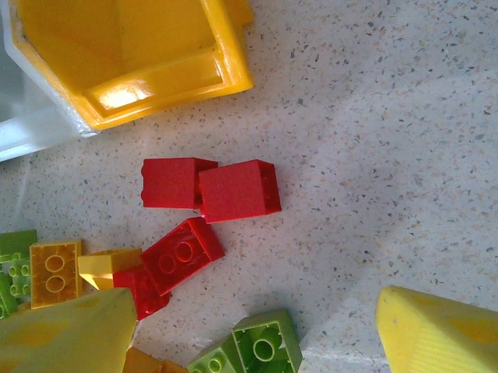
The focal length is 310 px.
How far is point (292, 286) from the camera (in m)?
0.194
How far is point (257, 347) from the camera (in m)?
0.179
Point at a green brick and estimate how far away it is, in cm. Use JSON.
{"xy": [267, 342], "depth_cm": 17.5}
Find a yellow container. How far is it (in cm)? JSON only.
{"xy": [125, 60], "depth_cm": 23.4}
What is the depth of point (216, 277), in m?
0.213
